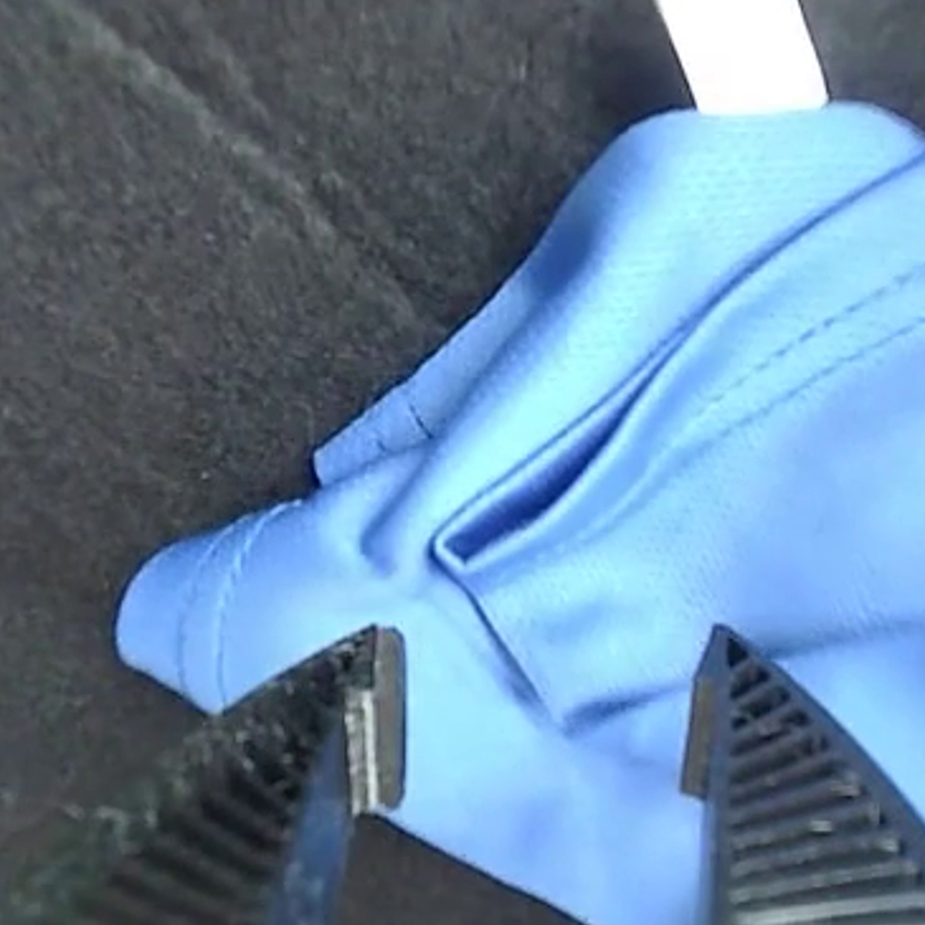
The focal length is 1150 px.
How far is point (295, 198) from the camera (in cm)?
15.8
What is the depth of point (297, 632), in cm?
14.4
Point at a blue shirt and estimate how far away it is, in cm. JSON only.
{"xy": [855, 475], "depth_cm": 13.1}
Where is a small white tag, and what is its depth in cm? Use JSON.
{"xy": [743, 24], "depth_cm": 14.8}
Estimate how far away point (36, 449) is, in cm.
17.0
